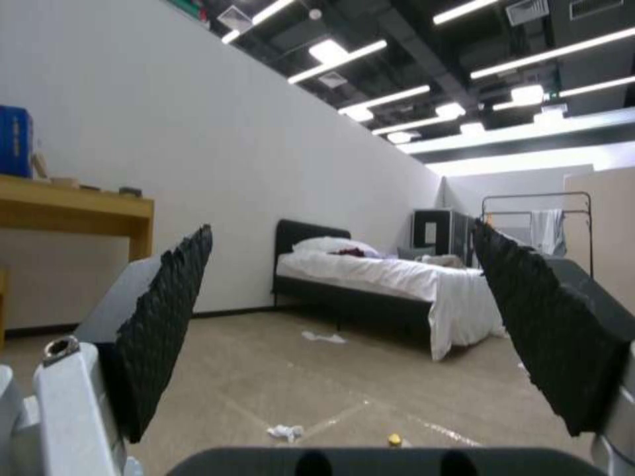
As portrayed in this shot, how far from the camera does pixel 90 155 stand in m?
2.445

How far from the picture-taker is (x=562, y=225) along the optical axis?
401.0 cm

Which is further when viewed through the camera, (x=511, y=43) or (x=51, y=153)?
(x=511, y=43)

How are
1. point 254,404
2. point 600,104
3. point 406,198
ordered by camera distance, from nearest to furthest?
1. point 254,404
2. point 406,198
3. point 600,104

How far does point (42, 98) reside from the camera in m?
2.228

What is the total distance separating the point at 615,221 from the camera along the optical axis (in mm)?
4871

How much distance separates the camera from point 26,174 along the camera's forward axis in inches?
73.53

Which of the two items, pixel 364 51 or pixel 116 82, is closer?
pixel 116 82

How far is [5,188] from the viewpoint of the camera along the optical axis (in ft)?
5.983

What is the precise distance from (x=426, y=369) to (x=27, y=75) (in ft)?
10.182

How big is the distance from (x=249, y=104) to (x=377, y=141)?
8.310 feet

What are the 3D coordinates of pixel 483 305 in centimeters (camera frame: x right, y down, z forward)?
(158.6, 51.1, 308.4)

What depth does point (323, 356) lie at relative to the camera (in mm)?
2303

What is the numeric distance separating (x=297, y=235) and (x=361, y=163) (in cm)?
166.2

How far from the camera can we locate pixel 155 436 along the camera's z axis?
1.220 meters

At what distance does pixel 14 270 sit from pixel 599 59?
8803 millimetres

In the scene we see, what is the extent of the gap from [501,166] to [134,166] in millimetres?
8408

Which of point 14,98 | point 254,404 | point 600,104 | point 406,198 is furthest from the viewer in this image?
point 600,104

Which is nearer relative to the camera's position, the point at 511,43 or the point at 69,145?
the point at 69,145

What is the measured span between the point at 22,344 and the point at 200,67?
2148mm

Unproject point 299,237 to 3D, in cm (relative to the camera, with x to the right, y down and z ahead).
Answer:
(-24.3, 1.5, 395.9)

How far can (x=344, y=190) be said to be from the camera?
4719 millimetres

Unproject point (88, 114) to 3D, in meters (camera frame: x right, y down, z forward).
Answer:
(-1.750, -0.686, 2.427)
